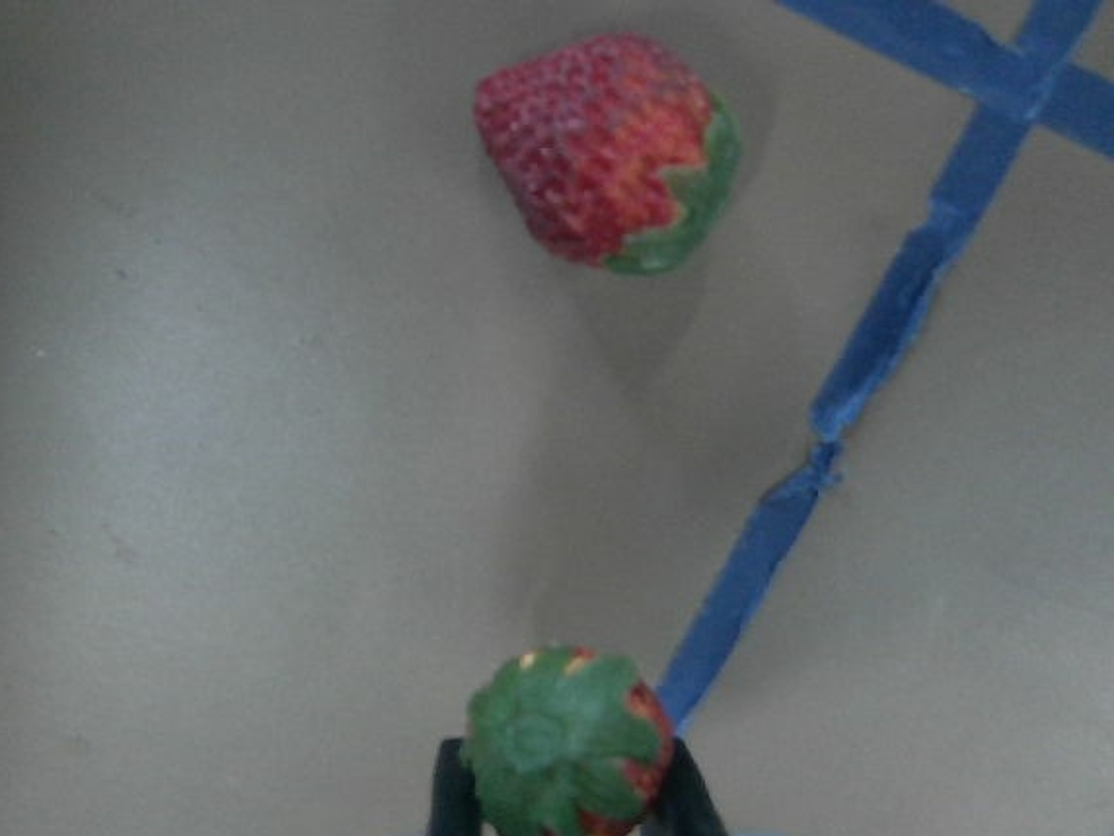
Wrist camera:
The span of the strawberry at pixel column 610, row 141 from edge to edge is 31 millimetres.
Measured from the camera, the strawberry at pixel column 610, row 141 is 118 millimetres away.
